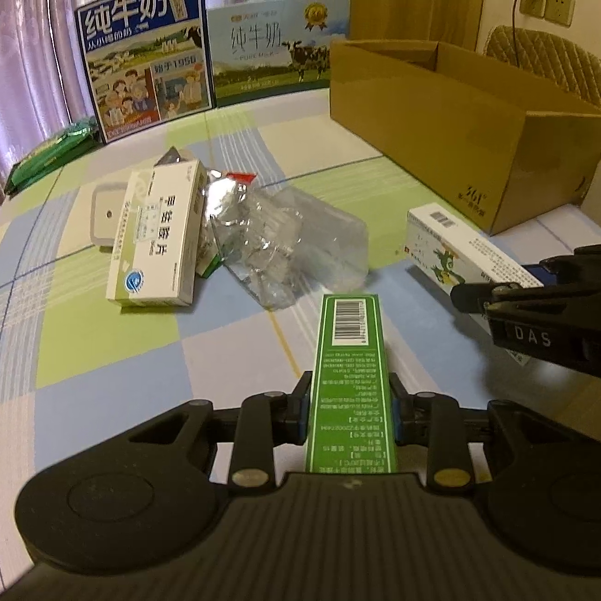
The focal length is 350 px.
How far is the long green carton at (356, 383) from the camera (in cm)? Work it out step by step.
Actual size ≈ 2.9 cm
Opposite edges: (312, 383), (389, 383)
Apparent size = 389 − 312 = 77 px
Distance = focal length × actual size ÷ apparent size = 350 × 2.9 ÷ 77 = 13.2 cm
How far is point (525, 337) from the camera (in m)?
0.13
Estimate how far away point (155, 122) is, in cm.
49.7
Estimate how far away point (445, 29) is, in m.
0.75
